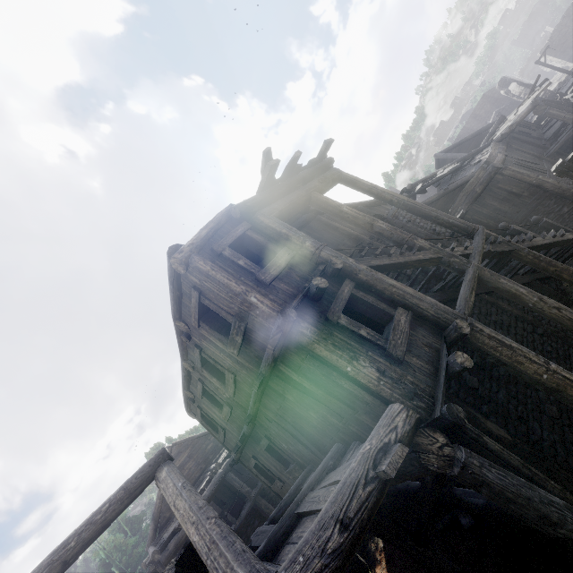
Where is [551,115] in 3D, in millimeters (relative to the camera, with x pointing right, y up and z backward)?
(14557, 9353, -15711)

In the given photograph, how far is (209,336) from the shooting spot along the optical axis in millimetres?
7039

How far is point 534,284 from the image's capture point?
11.2m

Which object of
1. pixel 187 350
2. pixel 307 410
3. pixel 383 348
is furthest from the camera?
pixel 187 350

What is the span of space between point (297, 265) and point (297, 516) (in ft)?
15.0

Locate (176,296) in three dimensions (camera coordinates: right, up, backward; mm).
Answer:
(-2590, -243, -6766)

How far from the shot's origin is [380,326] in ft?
22.6

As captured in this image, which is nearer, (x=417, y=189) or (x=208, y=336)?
(x=208, y=336)

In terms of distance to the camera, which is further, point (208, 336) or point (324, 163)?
point (324, 163)

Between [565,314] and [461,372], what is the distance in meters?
4.13

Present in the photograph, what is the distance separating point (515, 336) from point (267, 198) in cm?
892

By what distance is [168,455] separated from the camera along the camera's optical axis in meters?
6.72

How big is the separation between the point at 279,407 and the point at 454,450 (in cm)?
403

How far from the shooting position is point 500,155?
1542 centimetres

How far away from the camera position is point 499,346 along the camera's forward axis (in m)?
5.50

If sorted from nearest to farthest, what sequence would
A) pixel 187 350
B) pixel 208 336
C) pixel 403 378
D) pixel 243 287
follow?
pixel 403 378, pixel 243 287, pixel 208 336, pixel 187 350

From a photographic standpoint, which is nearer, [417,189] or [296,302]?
[296,302]

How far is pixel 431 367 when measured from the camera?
506cm

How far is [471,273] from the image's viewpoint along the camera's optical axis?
23.2 ft

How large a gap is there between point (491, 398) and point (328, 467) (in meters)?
4.96

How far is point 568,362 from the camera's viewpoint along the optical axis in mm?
8875

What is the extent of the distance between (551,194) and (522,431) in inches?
490

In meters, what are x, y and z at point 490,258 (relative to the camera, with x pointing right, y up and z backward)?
(5.96, 0.83, -8.38)
